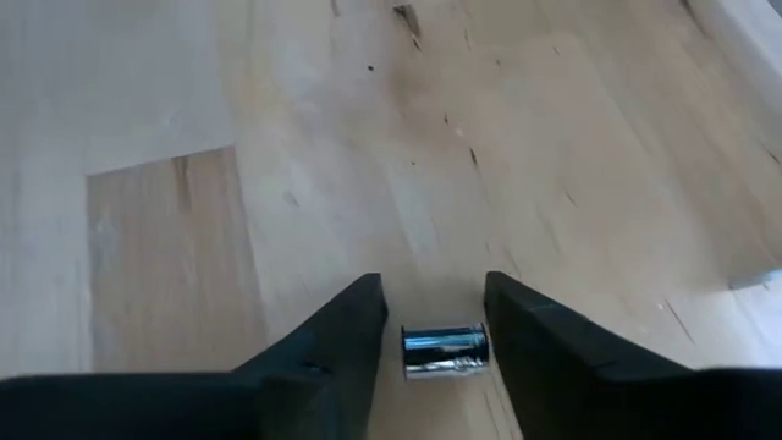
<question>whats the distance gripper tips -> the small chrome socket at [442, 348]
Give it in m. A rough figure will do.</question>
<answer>I'd put it at 0.02 metres.</answer>
